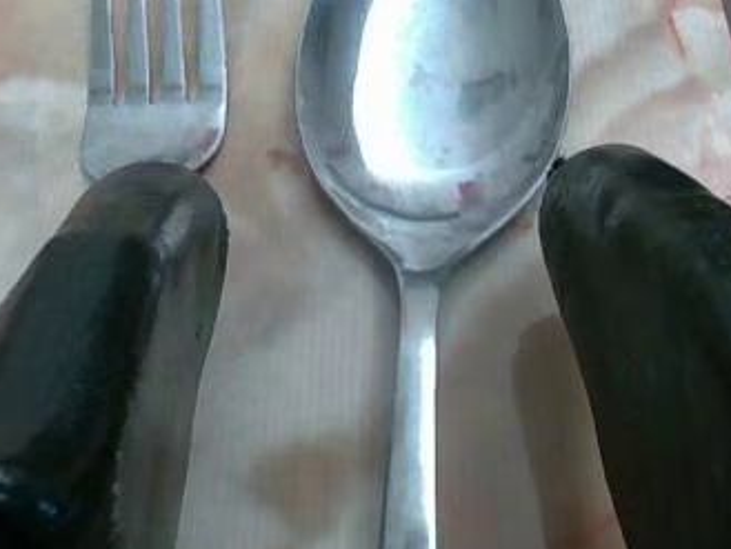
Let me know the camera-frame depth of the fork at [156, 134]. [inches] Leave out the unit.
5.1
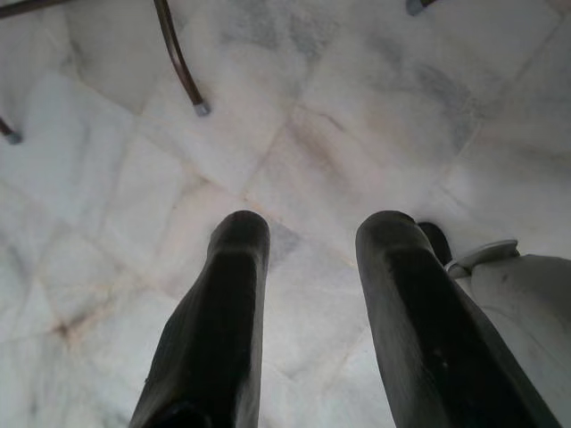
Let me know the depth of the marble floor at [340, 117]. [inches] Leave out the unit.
23.4
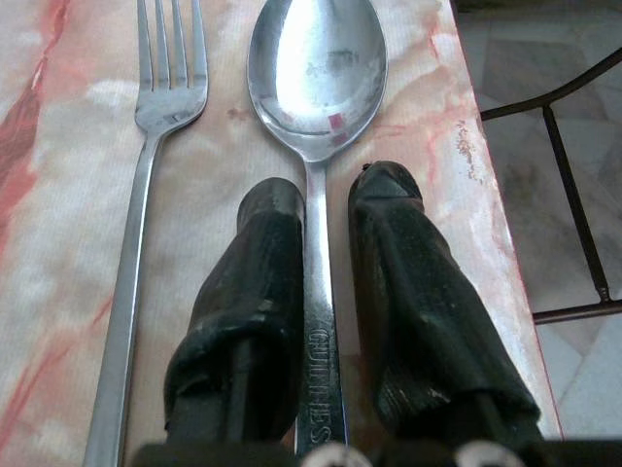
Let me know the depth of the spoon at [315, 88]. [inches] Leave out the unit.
4.7
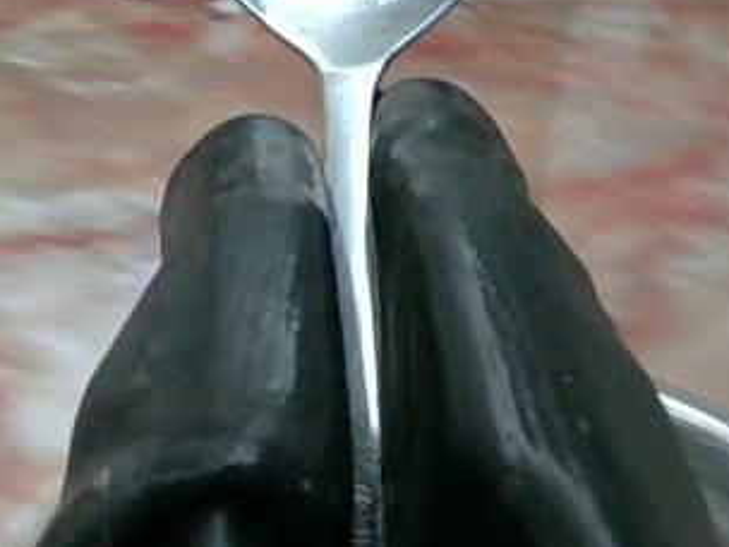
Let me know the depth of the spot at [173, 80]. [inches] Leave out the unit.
20.4
